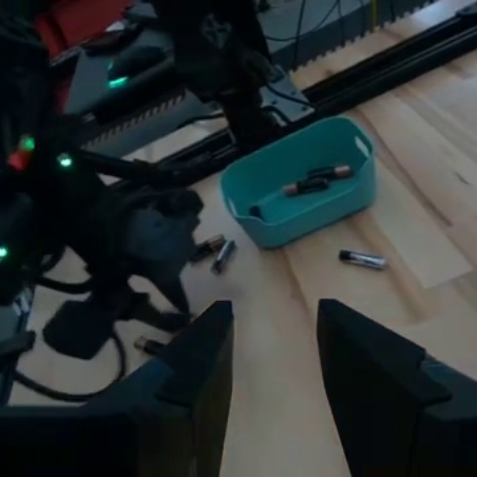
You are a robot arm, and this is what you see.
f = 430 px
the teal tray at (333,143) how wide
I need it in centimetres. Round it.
Around 16cm across.

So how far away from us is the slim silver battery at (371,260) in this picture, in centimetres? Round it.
I'd say 38cm.

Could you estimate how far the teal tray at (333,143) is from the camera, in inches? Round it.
Maybe 19in.

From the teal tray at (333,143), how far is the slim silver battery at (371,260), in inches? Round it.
Straight line: 6in.

